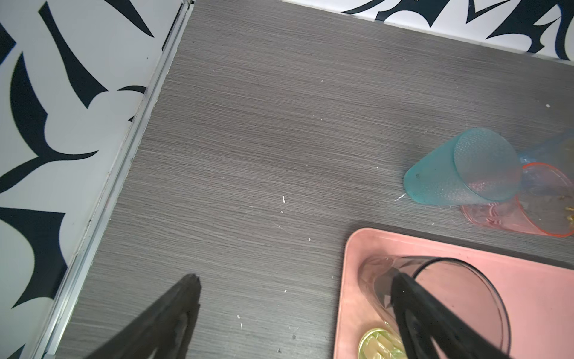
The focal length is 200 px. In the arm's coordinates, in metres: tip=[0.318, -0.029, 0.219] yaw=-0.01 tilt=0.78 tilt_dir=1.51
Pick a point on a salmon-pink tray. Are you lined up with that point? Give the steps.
Salmon-pink tray: pixel (527, 286)
Going straight down, the gripper lands at: (285, 256)
Error right in the image ≈ 0.358 m
Error up in the image ≈ -0.044 m
Image right, in the arm's axes = (cos(yaw), sin(yaw)) = (cos(-0.01), sin(-0.01)) = (1.000, -0.010)
Image up, in the arm's axes = (-sin(yaw), cos(yaw)) = (0.010, 1.000)
Move = error right × image right + error up × image up = 0.358 × (1.000, -0.010) + (-0.044) × (0.010, 1.000) = (0.358, -0.048) m
New position = tip + move = (0.318, -0.029) + (0.358, -0.048) = (0.676, -0.077) m
Length of the move = √(0.358² + (-0.048)²) = 0.361 m
Lined up (within 0.02 m)? 0.361 ≥ 0.02, so no
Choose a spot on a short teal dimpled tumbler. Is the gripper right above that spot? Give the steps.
Short teal dimpled tumbler: pixel (471, 172)
Going straight down, the gripper lands at: (285, 256)
Error right in the image ≈ 0.198 m
Error up in the image ≈ 0.083 m
Image right, in the arm's axes = (cos(yaw), sin(yaw)) = (cos(-0.01), sin(-0.01)) = (1.000, -0.010)
Image up, in the arm's axes = (-sin(yaw), cos(yaw)) = (0.010, 1.000)
Move = error right × image right + error up × image up = 0.198 × (1.000, -0.010) + 0.083 × (0.010, 1.000) = (0.199, 0.081) m
New position = tip + move = (0.318, -0.029) + (0.199, 0.081) = (0.517, 0.052) m
Length of the move = √(0.199² + 0.081²) = 0.215 m
Lined up (within 0.02 m)? 0.215 ≥ 0.02, so no
